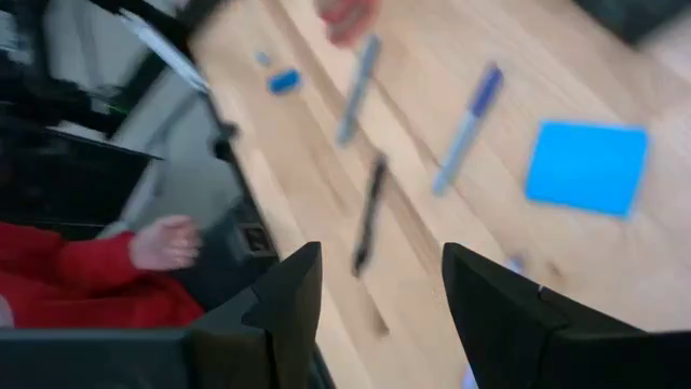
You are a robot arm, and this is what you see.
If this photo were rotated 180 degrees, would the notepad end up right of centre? no
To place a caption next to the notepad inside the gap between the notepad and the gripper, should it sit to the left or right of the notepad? left
